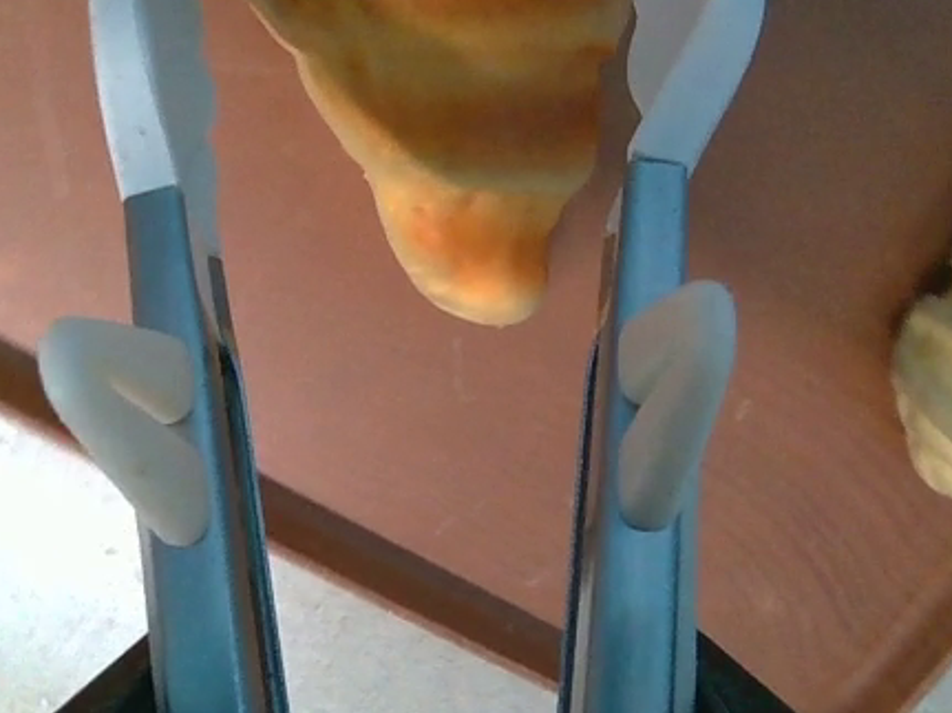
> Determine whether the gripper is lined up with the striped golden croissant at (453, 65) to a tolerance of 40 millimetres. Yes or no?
No.
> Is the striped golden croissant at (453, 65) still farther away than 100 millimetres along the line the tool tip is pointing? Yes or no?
No.
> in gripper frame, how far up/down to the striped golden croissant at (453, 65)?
Up 52 millimetres.
